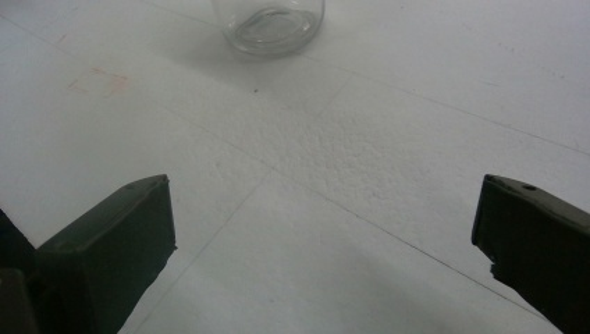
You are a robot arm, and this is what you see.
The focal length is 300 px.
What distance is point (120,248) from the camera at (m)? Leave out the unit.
0.065

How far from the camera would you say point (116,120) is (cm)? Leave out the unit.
21.1

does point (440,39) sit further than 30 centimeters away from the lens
Nope.

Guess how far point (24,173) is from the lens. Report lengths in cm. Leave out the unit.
19.3

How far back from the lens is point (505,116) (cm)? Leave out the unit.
17.4

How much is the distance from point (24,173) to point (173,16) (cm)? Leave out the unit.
18.3

